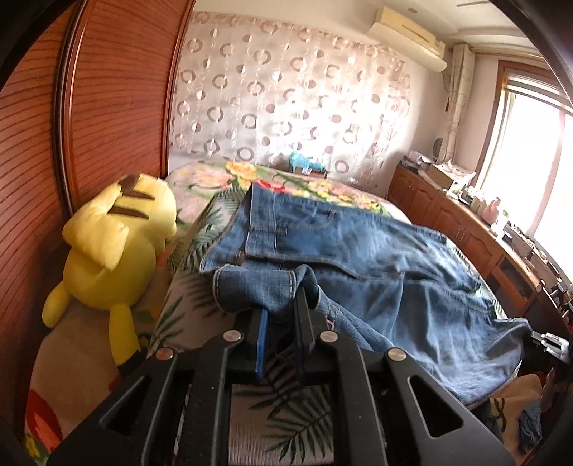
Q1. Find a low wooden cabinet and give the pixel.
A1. (x=448, y=215)

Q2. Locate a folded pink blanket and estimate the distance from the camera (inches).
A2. I can't find the folded pink blanket in this picture.

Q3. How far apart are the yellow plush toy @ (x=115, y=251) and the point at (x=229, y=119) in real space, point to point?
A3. 70 inches

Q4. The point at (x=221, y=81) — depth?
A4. 58 inches

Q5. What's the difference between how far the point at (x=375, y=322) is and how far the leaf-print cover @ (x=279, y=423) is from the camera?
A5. 3 inches

